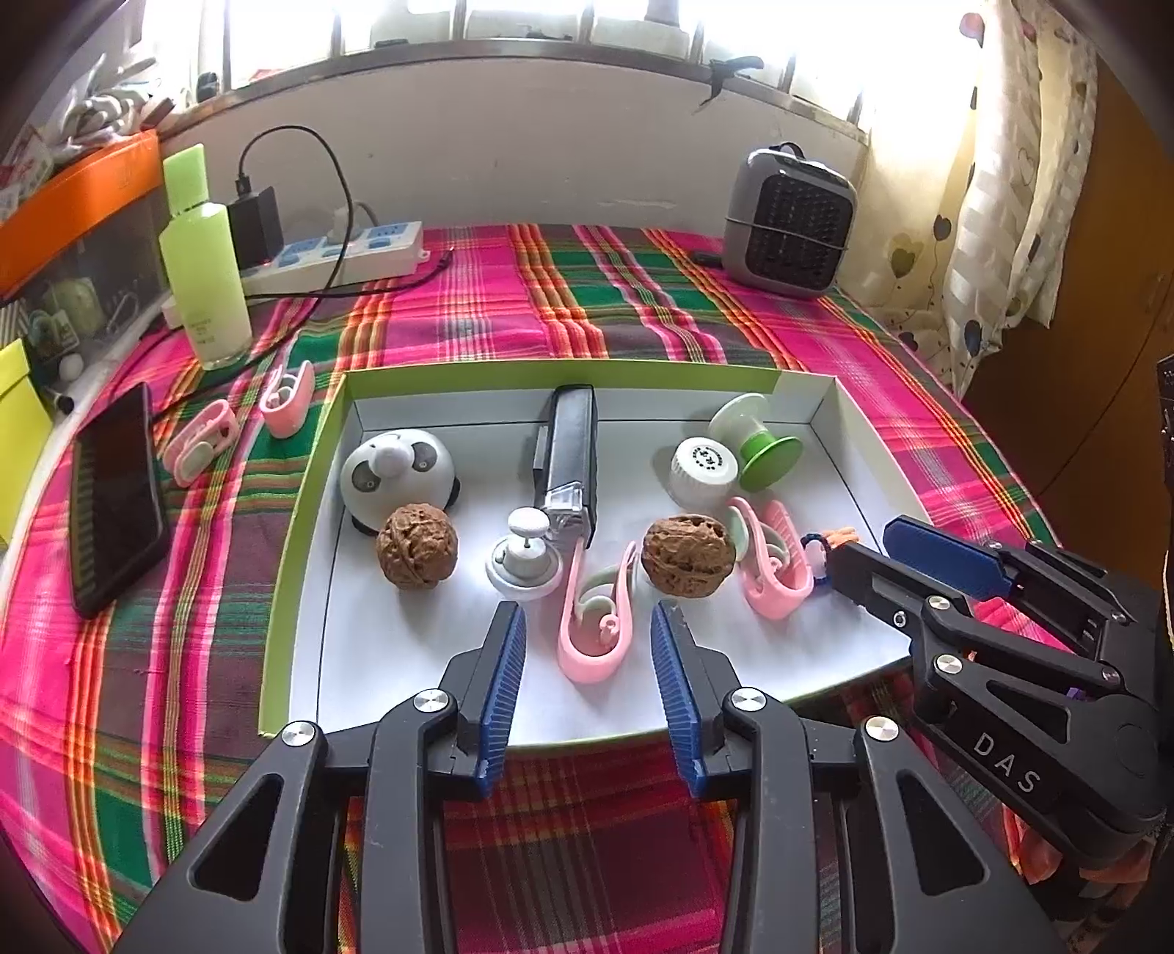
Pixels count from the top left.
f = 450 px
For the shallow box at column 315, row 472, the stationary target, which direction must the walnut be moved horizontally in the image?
Left
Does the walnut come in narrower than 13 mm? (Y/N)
N
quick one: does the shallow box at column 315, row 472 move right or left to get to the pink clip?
Right
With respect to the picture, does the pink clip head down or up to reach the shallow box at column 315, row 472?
Up
